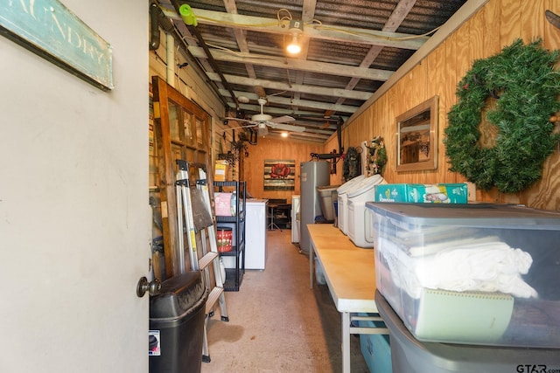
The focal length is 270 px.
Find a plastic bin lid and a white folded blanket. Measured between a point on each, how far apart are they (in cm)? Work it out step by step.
Plastic bin lid: pixel (177, 295), depth ~ 152.8 cm
White folded blanket: pixel (461, 269), depth ~ 95.8 cm
Offset in the image plane ~ 125.4 cm
Depth offset = 152.8 - 95.8 = 57.0 cm
Total distance = sqrt(offset in the image plane**2 + depth offset**2) = sqrt(125.4**2 + 57.0**2) = 137.7 cm
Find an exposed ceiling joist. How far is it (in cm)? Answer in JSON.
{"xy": [311, 29], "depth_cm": 231.5}
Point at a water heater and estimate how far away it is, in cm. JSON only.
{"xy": [311, 196], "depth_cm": 445.4}
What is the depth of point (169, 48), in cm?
256.5
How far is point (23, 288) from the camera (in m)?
0.831
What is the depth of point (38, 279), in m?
0.861
